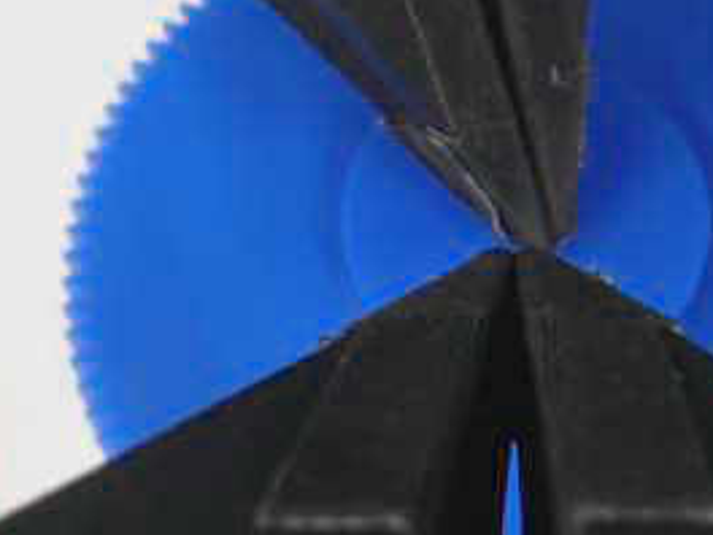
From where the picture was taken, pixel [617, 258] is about 0.303 m away.
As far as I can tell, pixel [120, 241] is 0.302 m from the camera.
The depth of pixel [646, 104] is 0.315 m.
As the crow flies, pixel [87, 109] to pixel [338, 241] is 0.064 m.
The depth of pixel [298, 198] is 0.306 m.
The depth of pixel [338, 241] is 0.303 m.
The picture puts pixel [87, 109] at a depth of 0.337 m.
